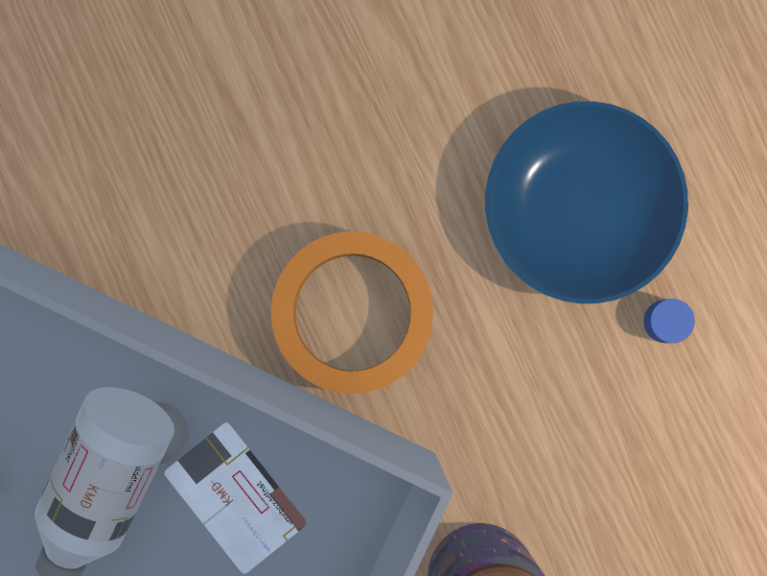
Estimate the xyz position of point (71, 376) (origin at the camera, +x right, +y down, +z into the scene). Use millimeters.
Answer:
(-206, 59, 835)

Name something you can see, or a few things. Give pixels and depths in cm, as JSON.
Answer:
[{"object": "bottle", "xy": [100, 479], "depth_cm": 74.4}]

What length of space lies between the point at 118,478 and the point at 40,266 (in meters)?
0.16

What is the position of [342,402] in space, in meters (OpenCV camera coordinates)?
(-0.027, 0.076, 0.837)

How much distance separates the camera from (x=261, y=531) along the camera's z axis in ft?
2.72

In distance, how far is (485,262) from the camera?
84.1 cm

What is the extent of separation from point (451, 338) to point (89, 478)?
250mm

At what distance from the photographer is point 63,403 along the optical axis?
834 millimetres

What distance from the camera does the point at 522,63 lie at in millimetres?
846

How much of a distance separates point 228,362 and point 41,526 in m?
0.15

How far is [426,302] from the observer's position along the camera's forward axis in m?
0.82

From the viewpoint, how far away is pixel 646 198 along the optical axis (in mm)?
835

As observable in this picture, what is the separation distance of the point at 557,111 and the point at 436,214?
0.10 meters

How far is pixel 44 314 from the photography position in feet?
2.74

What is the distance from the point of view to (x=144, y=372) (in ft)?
2.74
